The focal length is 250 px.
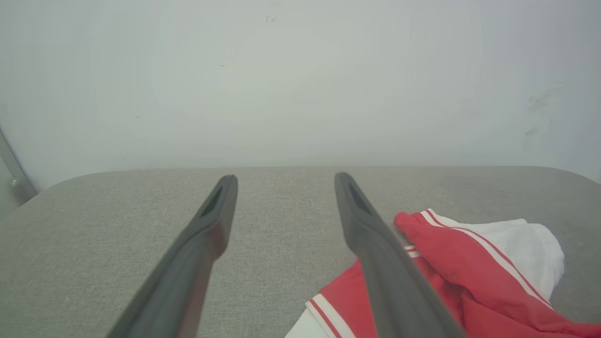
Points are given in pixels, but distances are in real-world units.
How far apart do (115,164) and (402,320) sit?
0.764 metres

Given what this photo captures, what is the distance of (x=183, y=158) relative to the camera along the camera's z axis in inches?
24.89

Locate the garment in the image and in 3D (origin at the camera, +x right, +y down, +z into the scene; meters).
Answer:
[450,271], at (0.144, 0.098, 0.236)

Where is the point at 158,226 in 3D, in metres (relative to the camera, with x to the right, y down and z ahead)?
(-0.182, 0.075, 0.312)

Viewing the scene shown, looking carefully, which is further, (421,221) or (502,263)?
(421,221)

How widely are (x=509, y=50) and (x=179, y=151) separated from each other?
0.860 meters

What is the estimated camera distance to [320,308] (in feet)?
0.748

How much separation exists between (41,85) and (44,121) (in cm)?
9.0

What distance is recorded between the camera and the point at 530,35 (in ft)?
1.853

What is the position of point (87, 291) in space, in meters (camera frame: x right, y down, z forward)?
(-0.212, 0.122, 0.234)

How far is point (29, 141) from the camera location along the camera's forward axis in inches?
22.65

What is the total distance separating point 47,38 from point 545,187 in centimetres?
104.5

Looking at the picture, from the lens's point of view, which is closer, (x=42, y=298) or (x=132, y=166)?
(x=42, y=298)

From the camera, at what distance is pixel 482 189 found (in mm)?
424

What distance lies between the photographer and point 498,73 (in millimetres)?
602

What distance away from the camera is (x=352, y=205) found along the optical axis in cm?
8.8

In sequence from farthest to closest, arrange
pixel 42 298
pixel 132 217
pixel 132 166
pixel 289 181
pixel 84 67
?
pixel 132 166 → pixel 84 67 → pixel 289 181 → pixel 132 217 → pixel 42 298

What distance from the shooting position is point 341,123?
62.5cm
